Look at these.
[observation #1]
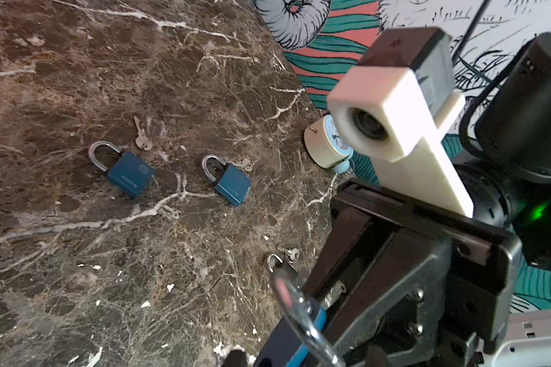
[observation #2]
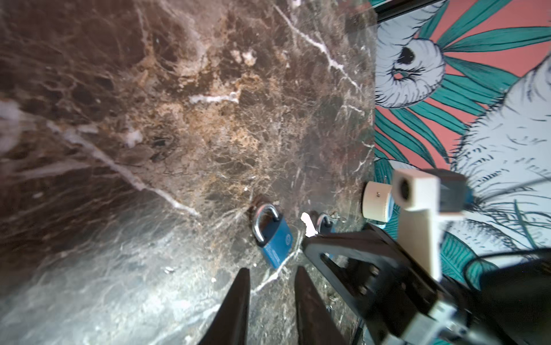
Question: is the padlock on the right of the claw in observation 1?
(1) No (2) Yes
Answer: 1

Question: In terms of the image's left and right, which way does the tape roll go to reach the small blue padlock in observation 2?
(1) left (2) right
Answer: 1

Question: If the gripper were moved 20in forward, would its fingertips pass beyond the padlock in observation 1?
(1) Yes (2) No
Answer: 1

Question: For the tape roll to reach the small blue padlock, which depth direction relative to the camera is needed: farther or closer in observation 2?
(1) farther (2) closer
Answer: 2

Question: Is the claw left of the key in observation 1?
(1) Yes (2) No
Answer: 2

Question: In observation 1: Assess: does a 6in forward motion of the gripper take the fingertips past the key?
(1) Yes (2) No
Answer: 2

